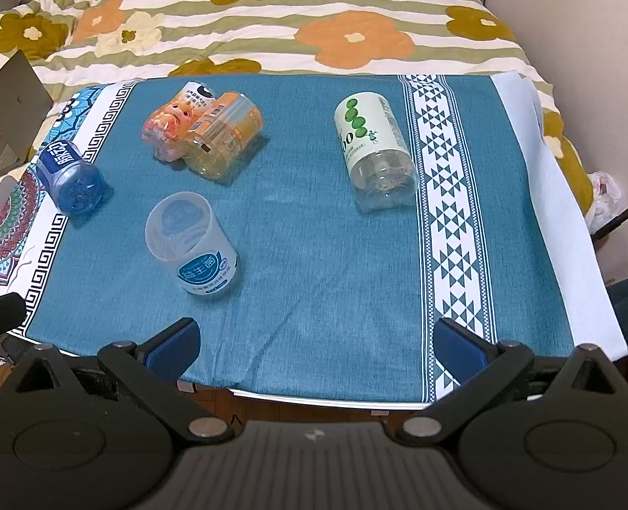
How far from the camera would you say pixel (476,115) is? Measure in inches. 16.4 in
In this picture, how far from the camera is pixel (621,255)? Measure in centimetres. 63.3 cm
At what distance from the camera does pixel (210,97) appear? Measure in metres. 0.372 m
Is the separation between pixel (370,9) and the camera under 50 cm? no
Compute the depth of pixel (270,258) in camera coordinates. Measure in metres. 0.336 m
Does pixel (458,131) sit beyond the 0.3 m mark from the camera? yes
